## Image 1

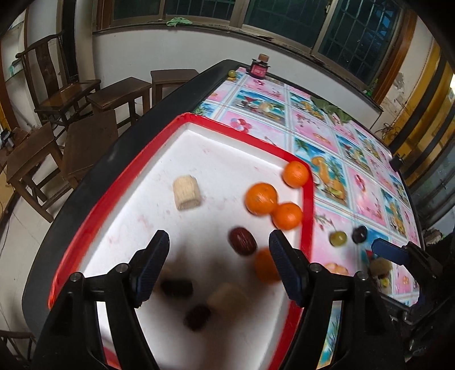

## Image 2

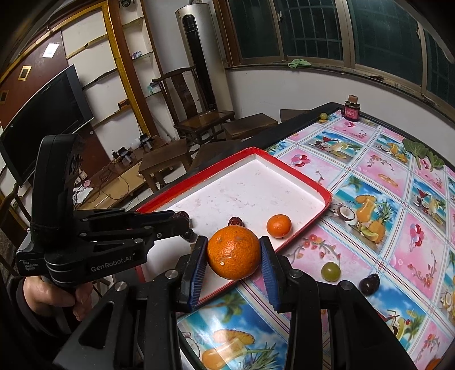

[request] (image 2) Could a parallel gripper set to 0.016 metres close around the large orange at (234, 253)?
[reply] Nope.
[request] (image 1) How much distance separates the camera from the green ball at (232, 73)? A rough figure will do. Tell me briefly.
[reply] The distance between the lens and the green ball at (232, 73) is 0.45 metres.
